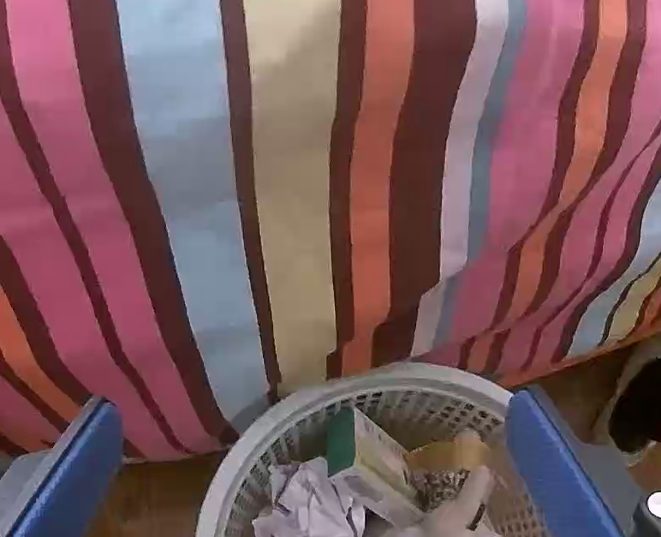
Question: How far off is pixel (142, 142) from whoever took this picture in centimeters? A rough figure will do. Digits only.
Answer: 16

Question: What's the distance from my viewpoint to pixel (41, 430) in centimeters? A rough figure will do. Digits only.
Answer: 27

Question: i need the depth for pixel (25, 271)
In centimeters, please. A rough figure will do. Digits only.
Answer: 19

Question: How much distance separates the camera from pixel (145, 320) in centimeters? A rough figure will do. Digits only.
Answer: 23

